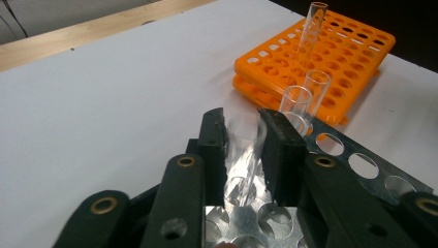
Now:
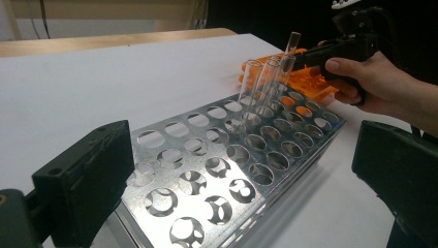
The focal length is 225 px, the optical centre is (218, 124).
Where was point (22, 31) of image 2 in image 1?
out of view
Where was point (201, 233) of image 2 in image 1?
out of view
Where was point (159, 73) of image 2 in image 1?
[115, 93]
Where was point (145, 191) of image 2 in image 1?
out of view
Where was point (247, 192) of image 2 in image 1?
out of view
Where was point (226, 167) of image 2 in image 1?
out of view
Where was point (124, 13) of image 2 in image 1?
out of view
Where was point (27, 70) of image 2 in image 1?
out of view
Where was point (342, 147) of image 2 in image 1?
hidden
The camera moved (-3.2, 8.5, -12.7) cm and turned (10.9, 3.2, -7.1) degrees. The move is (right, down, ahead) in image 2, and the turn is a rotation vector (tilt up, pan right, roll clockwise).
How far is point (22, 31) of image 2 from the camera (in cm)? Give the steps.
Match in image 1: out of view, so can't triangulate
Estimated depth: about 121.4 cm
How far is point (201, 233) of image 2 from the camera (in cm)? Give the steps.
Match in image 1: out of view, so can't triangulate
Estimated depth: about 12.4 cm
